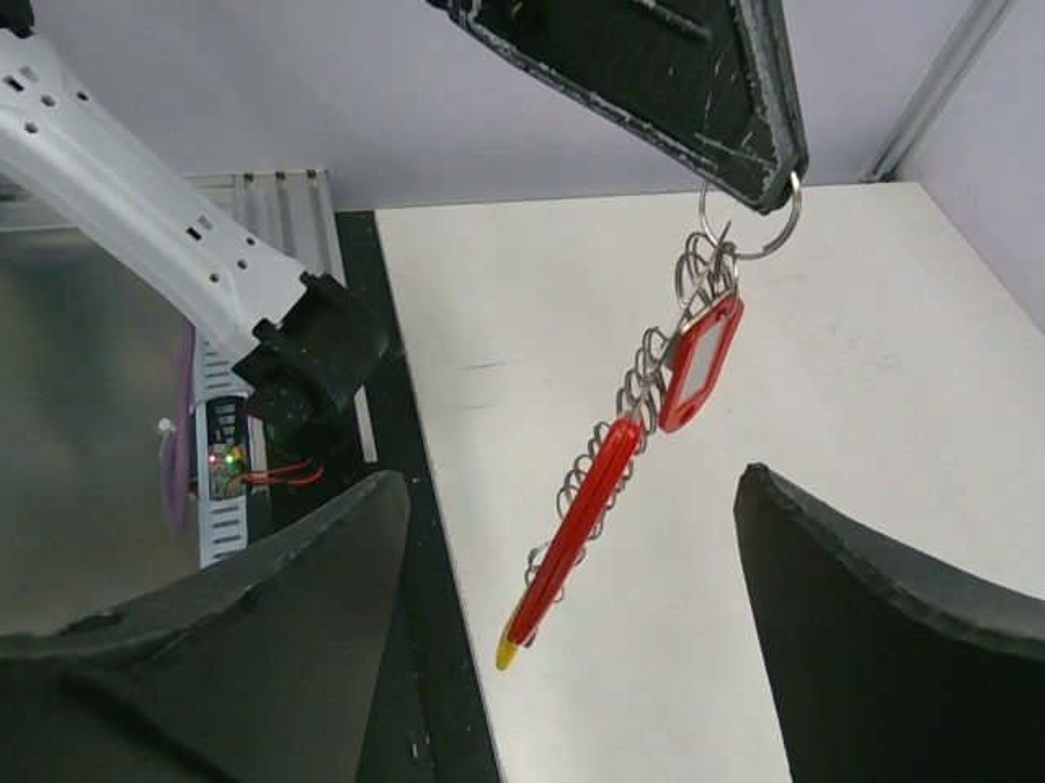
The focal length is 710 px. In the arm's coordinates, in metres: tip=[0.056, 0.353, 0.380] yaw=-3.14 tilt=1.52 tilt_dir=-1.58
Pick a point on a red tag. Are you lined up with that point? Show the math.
Red tag: pixel (706, 335)
Going straight down, the gripper lands at: (471, 767)
Error right in the picture: about 0.033 m
Error up in the picture: about 0.041 m
Picture right, in the arm's axes = (cos(yaw), sin(yaw)) = (cos(-3.14), sin(-3.14)) = (-1.000, -0.002)
Picture up, in the arm's axes = (-sin(yaw), cos(yaw)) = (0.002, -1.000)
Move = error right * picture right + error up * picture up = 0.033 * (-1.000, -0.002) + 0.041 * (0.002, -1.000) = (-0.033, -0.041) m
Goal = tip + move = (0.056, 0.353) + (-0.033, -0.041) = (0.023, 0.312) m
Distance to move = sqrt((-0.033)^2 + (-0.041)^2) = 0.053 m
Lined up (within 0.02 m)? 0.053 >= 0.02, so no
